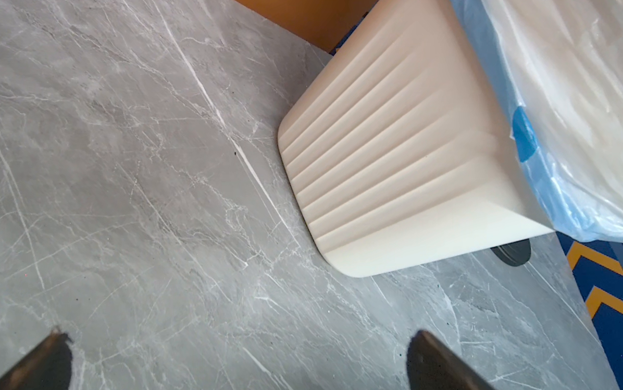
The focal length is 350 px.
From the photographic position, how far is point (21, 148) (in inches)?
9.48

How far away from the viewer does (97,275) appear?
0.822ft

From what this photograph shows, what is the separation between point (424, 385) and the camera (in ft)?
0.330

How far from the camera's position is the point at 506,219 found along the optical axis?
262 millimetres

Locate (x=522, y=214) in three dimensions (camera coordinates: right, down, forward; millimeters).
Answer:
(127, 9, 252)

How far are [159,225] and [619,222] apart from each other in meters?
0.300

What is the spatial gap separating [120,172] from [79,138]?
45mm

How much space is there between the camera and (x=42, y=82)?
0.874 ft

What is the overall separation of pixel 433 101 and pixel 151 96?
260mm

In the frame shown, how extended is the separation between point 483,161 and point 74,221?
11.67 inches

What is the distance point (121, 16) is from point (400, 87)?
11.97 inches

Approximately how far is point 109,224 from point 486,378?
1.525 feet

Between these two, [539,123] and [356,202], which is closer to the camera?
[539,123]

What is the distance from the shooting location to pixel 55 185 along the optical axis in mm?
250

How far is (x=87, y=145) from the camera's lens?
0.904 ft

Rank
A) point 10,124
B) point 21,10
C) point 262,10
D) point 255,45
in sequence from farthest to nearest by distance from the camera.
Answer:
point 262,10, point 255,45, point 21,10, point 10,124

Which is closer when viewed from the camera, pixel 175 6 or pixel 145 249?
pixel 145 249

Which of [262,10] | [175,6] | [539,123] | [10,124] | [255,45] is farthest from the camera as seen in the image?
[262,10]

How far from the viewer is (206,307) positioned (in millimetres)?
299

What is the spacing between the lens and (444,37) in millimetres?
248

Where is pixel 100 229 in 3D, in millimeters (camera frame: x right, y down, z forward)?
(-171, 27, 262)

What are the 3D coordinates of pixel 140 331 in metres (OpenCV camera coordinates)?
(-0.131, 0.097, 0.259)

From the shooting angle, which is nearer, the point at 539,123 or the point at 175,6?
the point at 539,123
